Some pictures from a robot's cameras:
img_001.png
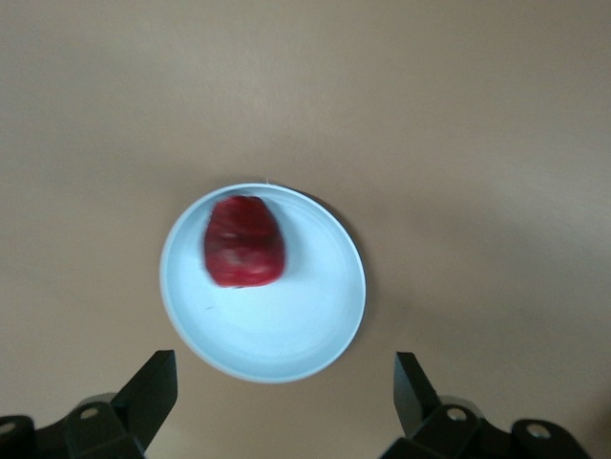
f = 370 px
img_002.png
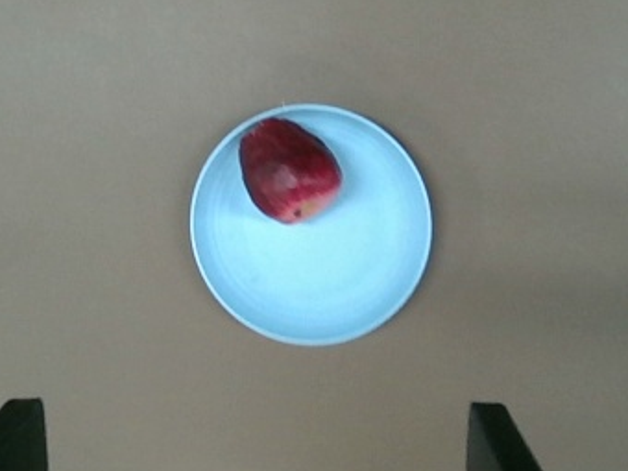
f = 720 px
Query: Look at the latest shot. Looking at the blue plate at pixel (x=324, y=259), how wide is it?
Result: 0.201 m wide.
